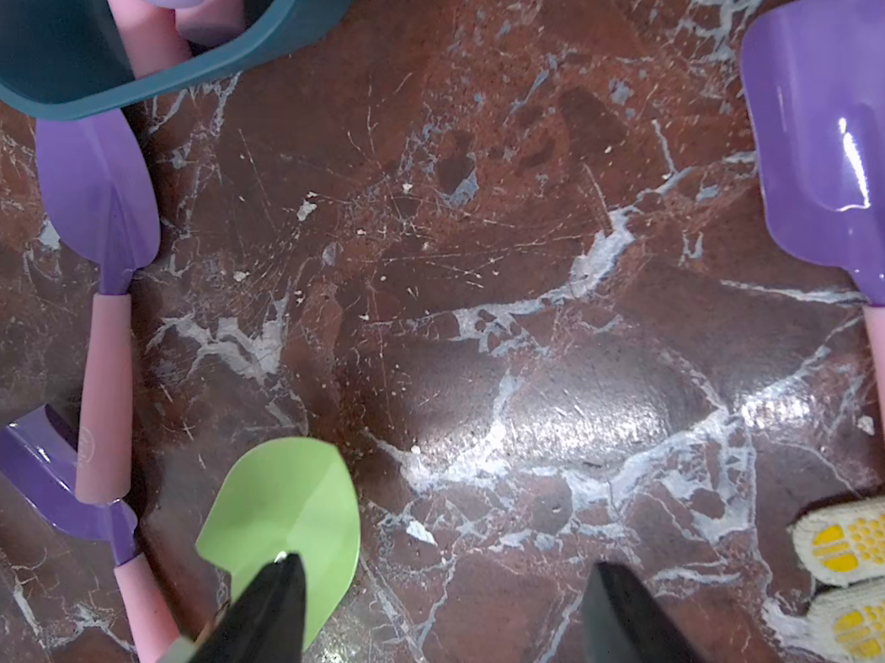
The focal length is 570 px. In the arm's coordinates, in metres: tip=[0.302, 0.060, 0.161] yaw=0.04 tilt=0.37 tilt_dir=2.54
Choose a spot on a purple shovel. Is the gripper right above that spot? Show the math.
Purple shovel: pixel (877, 64)
Where the gripper would land: (555, 298)
Error right in the picture ≈ 0.096 m
Error up in the picture ≈ 0.085 m
Picture right, in the arm's axes = (cos(yaw), sin(yaw)) = (cos(0.04), sin(0.04)) = (0.999, 0.040)
Picture up, in the arm's axes = (-sin(yaw), cos(yaw)) = (-0.040, 0.999)
Move = error right × picture right + error up × picture up = 0.096 × (0.999, 0.040) + 0.085 × (-0.040, 0.999) = (0.093, 0.089) m
Target = tip + move = (0.302, 0.060) + (0.093, 0.089) = (0.395, 0.149) m
Length of the move = √(0.093² + 0.089²) = 0.129 m
Lined up (within 0.02 m)? 0.129 ≥ 0.02, so no
